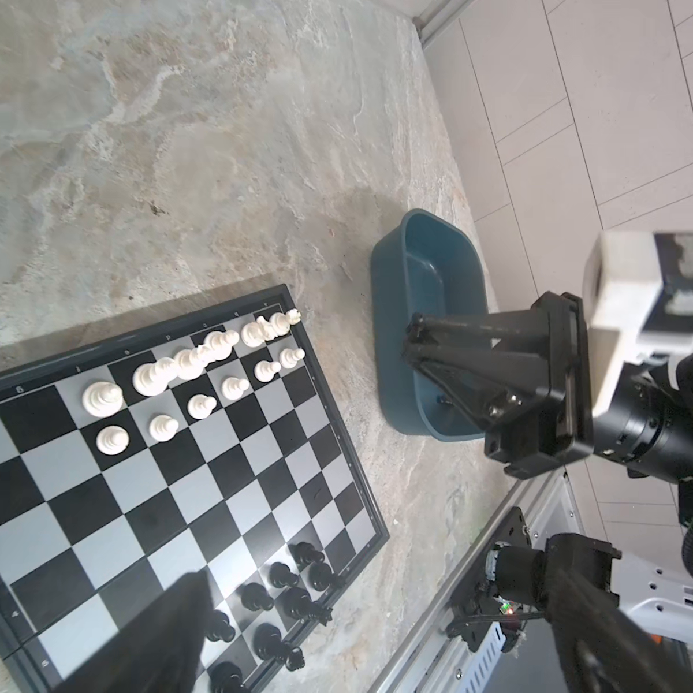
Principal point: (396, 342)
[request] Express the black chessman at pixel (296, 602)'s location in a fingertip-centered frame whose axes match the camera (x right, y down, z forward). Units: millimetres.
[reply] [-63, 118, 207]
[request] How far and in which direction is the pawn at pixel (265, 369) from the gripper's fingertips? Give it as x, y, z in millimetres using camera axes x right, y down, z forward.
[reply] [-91, -51, 219]
